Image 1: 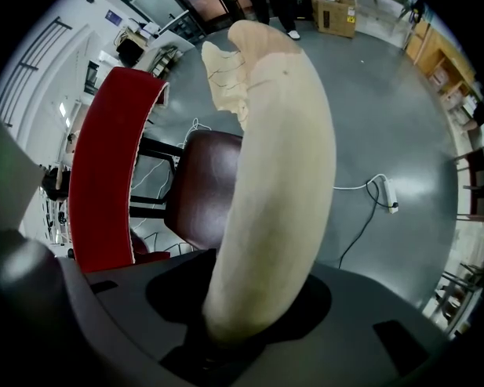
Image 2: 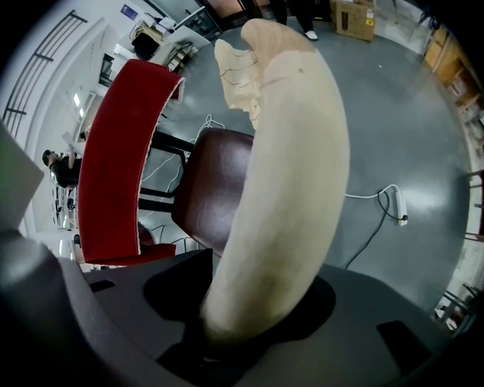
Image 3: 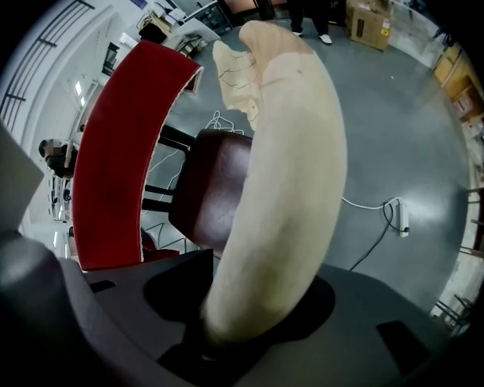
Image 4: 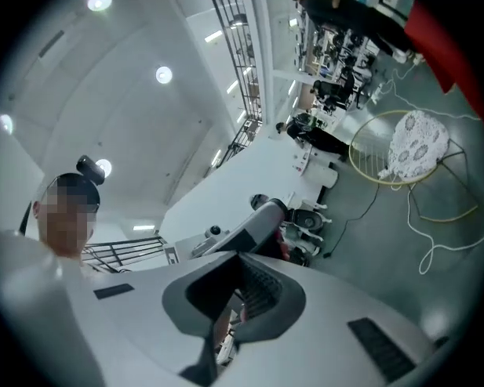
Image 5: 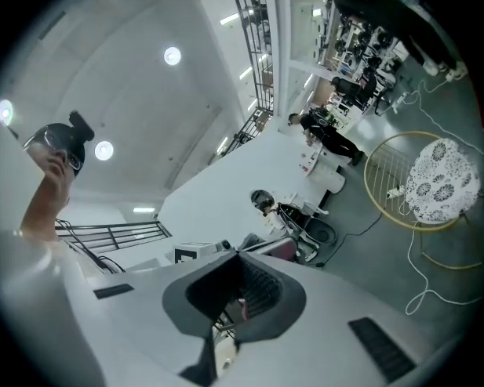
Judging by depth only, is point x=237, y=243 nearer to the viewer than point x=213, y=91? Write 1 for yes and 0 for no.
1
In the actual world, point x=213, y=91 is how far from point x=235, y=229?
Roughly 201.2 inches
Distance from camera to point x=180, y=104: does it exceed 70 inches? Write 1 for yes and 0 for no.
1
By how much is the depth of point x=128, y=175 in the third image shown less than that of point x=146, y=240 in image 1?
33.3 inches
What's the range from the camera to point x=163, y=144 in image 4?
Roughly 147.5 inches
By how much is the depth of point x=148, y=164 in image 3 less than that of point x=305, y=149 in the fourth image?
91.8 inches
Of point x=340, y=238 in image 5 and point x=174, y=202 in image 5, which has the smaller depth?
Point x=340, y=238 in image 5
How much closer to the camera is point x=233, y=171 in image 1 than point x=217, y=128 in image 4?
193.8 inches
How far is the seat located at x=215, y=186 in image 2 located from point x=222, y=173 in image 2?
Roughly 1.9 inches
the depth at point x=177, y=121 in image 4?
Roughly 147.8 inches
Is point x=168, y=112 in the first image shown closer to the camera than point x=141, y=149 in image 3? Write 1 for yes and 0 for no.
0
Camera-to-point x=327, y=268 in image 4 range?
Roughly 49.1 inches
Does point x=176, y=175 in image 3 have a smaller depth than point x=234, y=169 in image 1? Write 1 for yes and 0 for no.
0
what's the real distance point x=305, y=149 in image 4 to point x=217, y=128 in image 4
Roughly 171.5 inches
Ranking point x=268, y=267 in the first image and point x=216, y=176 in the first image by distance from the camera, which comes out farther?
Point x=216, y=176 in the first image
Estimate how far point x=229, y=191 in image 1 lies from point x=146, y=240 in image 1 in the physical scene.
Roughly 55.9 inches
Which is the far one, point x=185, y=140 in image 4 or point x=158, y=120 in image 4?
Point x=185, y=140 in image 4
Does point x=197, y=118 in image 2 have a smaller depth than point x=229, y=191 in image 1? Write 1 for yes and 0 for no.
0
